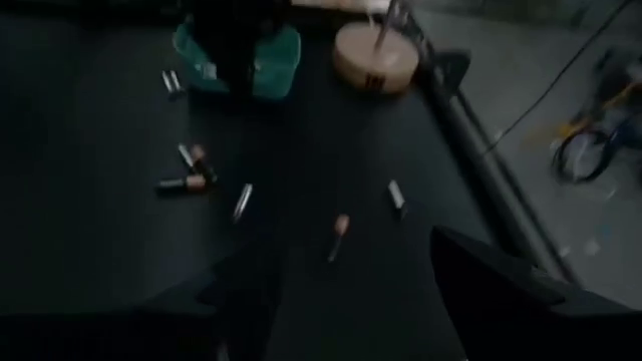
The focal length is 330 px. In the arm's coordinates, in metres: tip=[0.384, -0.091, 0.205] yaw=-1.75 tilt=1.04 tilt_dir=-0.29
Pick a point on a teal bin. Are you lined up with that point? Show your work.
Teal bin: at (279, 49)
Spot straight below the gripper: (292, 357)
Gap right in the picture ≈ -0.049 m
Gap up in the picture ≈ 0.396 m
Picture right, in the arm's axes = (cos(yaw), sin(yaw)) = (cos(-1.75), sin(-1.75)) = (-0.178, -0.984)
Picture up, in the arm's axes = (-sin(yaw), cos(yaw)) = (0.984, -0.178)
Move = gap right * picture right + gap up * picture up = -0.049 * (-0.178, -0.984) + 0.396 * (0.984, -0.178) = (0.398, -0.022) m
Target = tip + move = (0.384, -0.091) + (0.398, -0.022) = (0.782, -0.113) m
Length of the move = sqrt(0.398^2 + (-0.022)^2) = 0.399 m
Lined up (within 0.02 m)? 0.399 >= 0.02, so no
